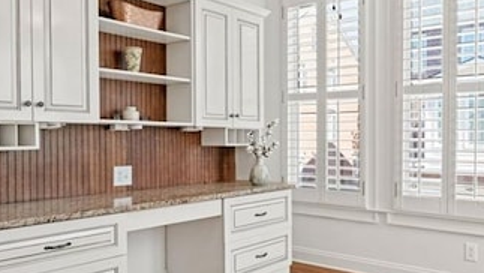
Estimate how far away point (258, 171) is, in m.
4.121
